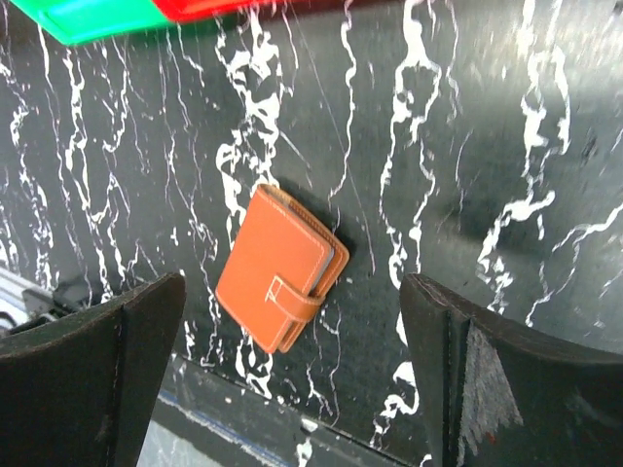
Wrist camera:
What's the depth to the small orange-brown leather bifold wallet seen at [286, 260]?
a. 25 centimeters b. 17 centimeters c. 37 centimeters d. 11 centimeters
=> a. 25 centimeters
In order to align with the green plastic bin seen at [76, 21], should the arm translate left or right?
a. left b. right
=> a. left
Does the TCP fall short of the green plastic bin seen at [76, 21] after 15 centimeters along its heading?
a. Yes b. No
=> a. Yes
